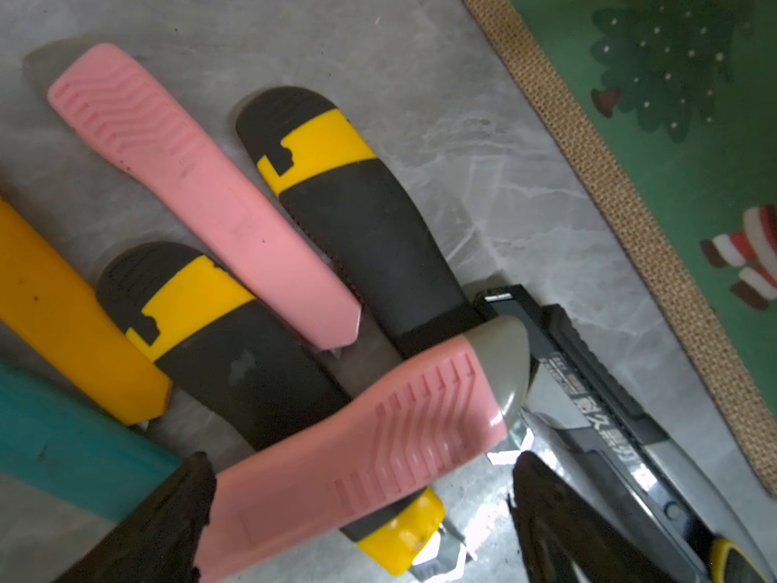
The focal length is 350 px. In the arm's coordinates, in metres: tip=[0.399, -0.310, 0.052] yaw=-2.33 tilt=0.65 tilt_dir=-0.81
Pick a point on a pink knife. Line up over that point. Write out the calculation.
Pink knife: at (378, 432)
Where the gripper would land: (360, 458)
Gap right in the image ≈ 0.006 m
Gap up in the image ≈ 0.007 m
Image right, in the arm's axes = (cos(yaw), sin(yaw)) = (cos(-2.33), sin(-2.33)) = (-0.688, -0.725)
Image up, in the arm's axes = (-sin(yaw), cos(yaw)) = (0.725, -0.688)
Move = gap right · image right + gap up · image up = 0.006 · (-0.688, -0.725) + 0.007 · (0.725, -0.688) = (0.001, -0.009) m
New position = tip + move = (0.399, -0.310) + (0.001, -0.009) = (0.400, -0.319) m
Distance to move = √(0.001² + (-0.009)²) = 0.009 m
Already lined up (within 0.02 m)? 0.009 < 0.02, so yes
